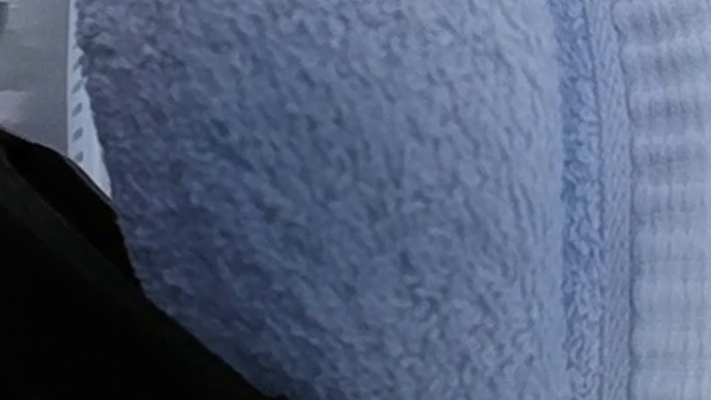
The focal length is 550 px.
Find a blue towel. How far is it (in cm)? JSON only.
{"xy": [319, 47], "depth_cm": 6.0}
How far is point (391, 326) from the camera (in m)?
0.07
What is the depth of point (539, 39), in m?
0.07
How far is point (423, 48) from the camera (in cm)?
6.2
